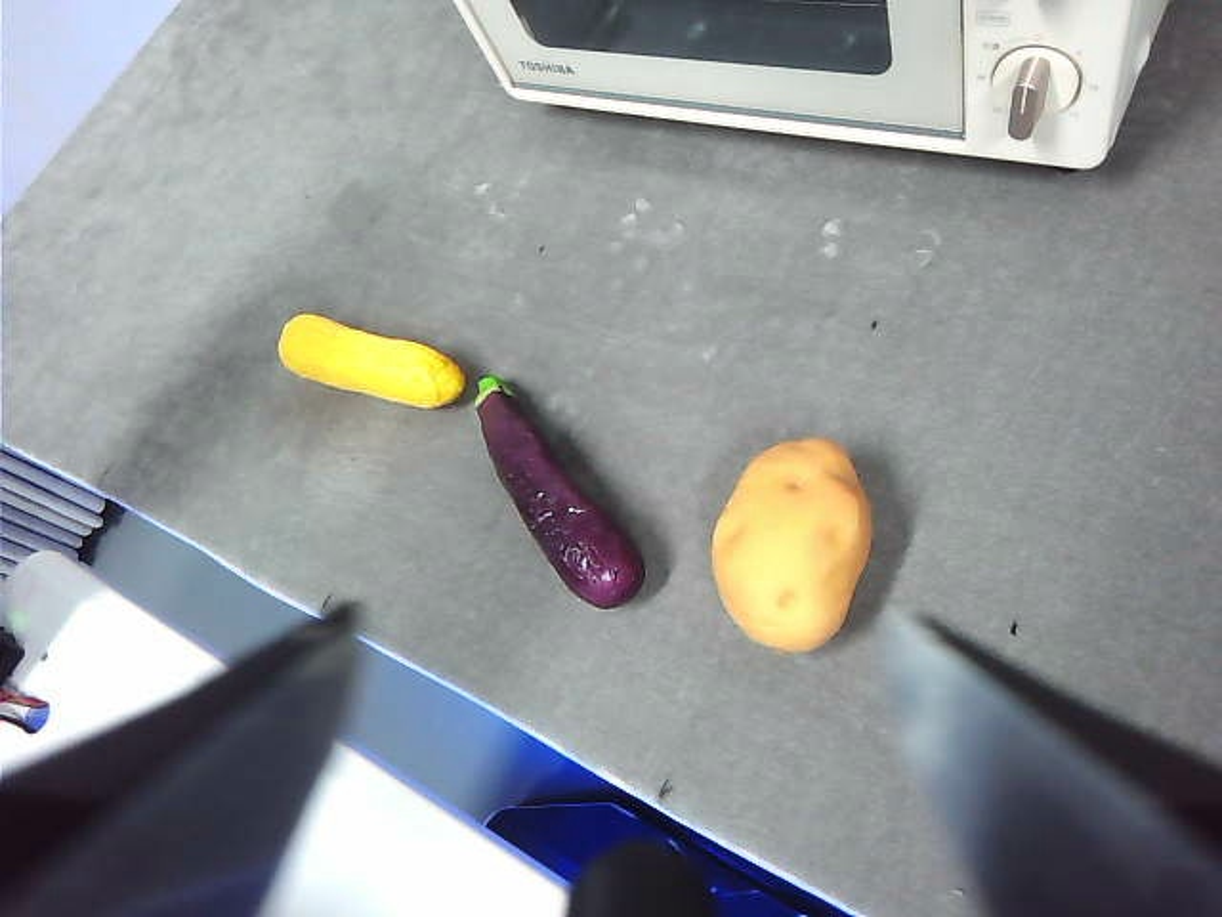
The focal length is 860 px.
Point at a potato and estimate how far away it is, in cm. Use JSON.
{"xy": [791, 535], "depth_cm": 34.5}
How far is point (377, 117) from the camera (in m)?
0.645
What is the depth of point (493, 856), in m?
0.390
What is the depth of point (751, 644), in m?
0.390
